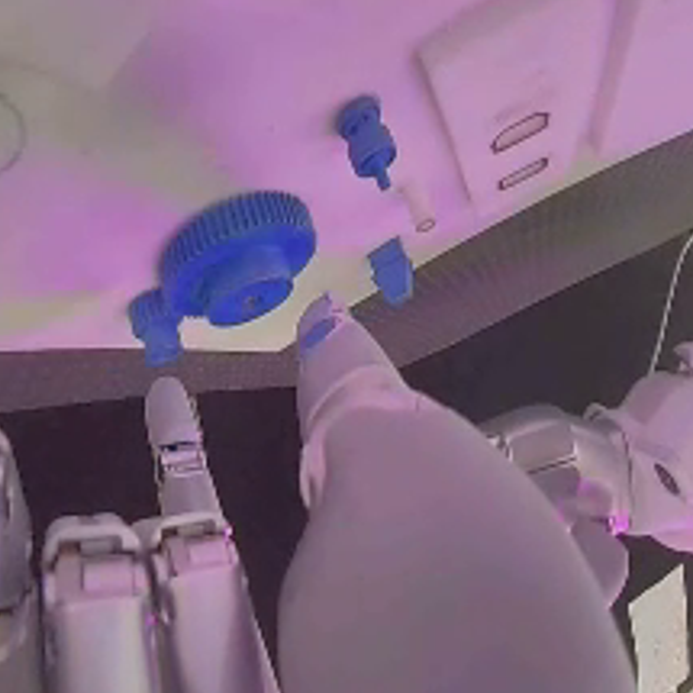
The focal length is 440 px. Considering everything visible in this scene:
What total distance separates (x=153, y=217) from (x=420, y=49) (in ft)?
0.286

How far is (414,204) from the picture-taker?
181mm

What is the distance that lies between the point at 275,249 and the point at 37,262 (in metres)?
0.079

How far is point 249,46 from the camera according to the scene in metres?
0.091

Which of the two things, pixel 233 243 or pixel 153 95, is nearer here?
pixel 153 95

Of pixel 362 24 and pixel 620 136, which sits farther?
pixel 620 136

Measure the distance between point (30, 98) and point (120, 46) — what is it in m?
0.020

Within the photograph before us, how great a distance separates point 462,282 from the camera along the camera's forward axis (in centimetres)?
37.1

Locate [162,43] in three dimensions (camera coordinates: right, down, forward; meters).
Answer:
(-0.035, -0.052, 0.079)

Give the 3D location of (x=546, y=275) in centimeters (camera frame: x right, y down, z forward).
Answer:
(22.4, -7.0, 47.1)

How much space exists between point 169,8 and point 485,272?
1.102ft

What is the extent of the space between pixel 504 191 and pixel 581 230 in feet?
0.629

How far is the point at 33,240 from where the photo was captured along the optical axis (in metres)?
0.104

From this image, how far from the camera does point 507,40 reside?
114 mm

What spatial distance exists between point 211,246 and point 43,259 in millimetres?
53

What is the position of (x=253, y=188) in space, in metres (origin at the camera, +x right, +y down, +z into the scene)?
(-0.030, -0.042, 0.140)

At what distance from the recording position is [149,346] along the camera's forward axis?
0.162m

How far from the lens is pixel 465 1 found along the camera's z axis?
102 millimetres

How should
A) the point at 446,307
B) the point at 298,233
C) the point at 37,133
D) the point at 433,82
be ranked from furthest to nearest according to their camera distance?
the point at 446,307 → the point at 298,233 → the point at 433,82 → the point at 37,133

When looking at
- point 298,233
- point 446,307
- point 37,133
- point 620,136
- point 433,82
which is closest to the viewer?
point 37,133

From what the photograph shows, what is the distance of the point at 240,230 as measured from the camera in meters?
0.137

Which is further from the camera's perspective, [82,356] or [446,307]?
[446,307]

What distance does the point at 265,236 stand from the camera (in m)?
0.145
